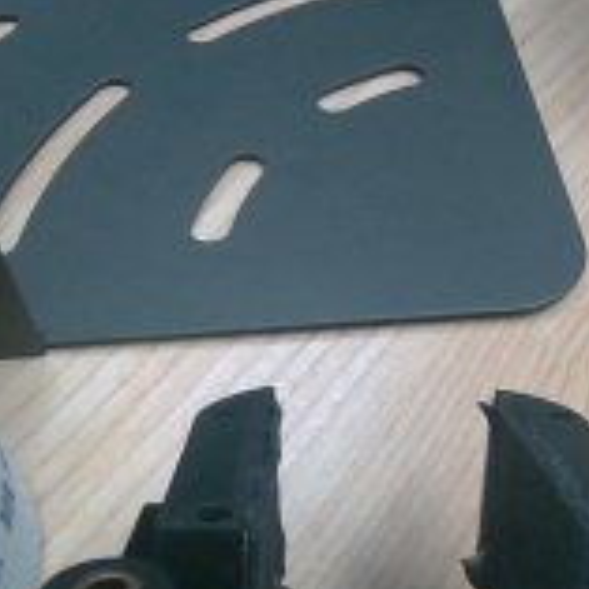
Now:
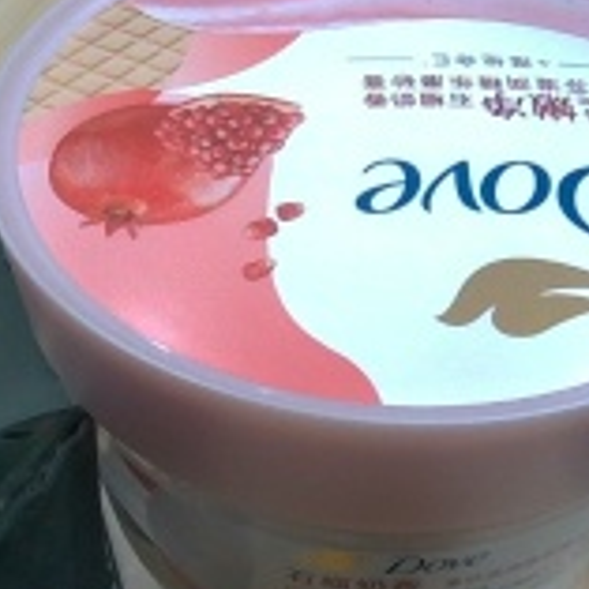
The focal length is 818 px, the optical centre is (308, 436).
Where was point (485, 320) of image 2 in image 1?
out of view
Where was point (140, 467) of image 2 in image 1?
out of view
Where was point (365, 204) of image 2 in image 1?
out of view
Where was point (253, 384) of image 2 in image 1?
out of view
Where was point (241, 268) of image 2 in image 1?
out of view
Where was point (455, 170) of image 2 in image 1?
out of view
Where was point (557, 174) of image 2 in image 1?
out of view
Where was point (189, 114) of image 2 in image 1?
out of view
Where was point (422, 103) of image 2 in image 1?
out of view
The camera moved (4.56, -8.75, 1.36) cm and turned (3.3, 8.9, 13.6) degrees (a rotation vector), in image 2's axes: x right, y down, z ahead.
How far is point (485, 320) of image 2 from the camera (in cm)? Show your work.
Match in image 1: out of view, so can't triangulate
Depth ≈ 7.0 cm
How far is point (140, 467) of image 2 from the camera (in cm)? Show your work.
Match in image 1: out of view, so can't triangulate
Depth ≈ 8.6 cm
